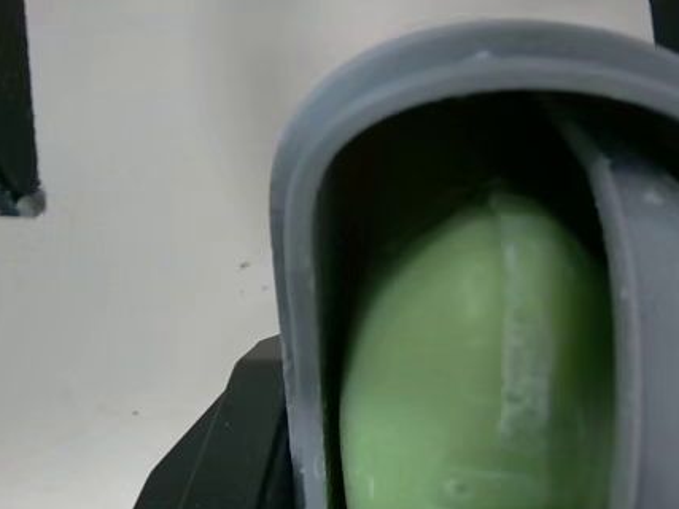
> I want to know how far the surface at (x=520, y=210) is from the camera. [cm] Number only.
5.4
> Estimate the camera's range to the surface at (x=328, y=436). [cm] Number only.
6.0
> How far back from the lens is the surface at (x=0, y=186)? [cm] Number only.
6.9
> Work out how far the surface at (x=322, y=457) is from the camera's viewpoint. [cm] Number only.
5.9
